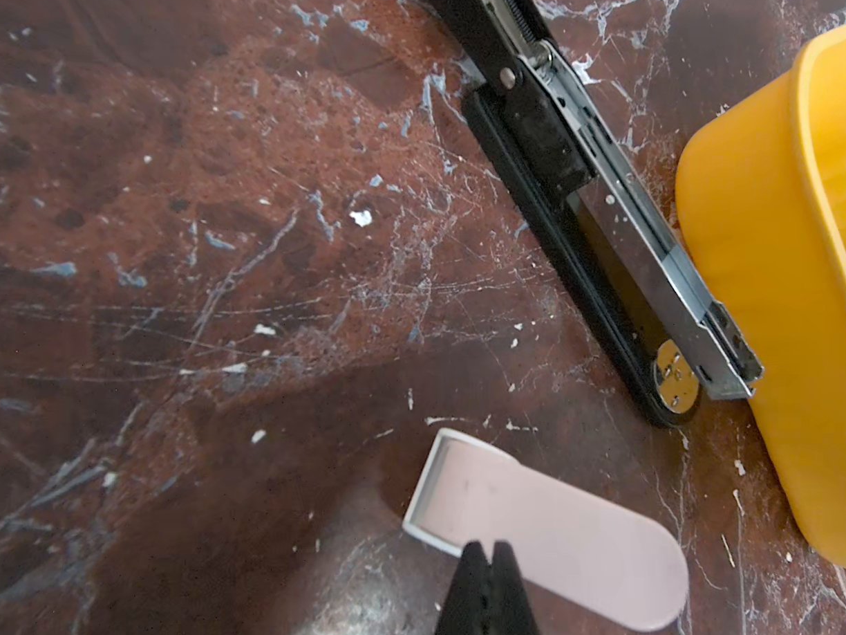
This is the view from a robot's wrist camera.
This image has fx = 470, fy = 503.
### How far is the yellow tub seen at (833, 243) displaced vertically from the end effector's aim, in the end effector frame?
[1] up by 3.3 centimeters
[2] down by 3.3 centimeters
1

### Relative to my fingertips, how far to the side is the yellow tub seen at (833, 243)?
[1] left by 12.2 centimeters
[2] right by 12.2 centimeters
2

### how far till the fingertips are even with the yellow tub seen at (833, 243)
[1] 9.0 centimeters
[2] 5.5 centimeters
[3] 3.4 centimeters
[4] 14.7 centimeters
1

